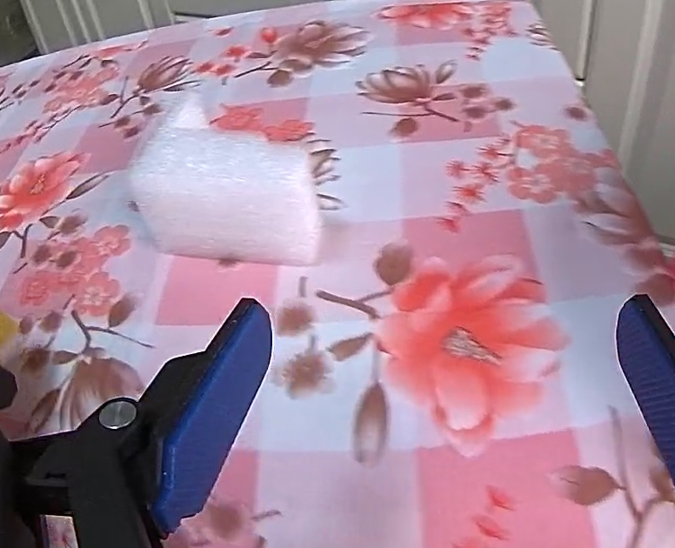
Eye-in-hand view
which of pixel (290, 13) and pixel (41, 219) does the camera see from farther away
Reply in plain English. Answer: From the camera's viewpoint, the farther of pixel (290, 13) and pixel (41, 219) is pixel (290, 13).
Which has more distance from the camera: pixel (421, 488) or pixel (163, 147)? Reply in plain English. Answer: Of the two, pixel (163, 147) and pixel (421, 488), the farther is pixel (163, 147).
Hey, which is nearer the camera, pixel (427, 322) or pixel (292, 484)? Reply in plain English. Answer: When pixel (427, 322) and pixel (292, 484) are compared by distance to the camera, the closer is pixel (292, 484).
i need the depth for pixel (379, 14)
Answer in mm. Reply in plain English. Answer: The z-distance from the camera to pixel (379, 14) is 396mm.
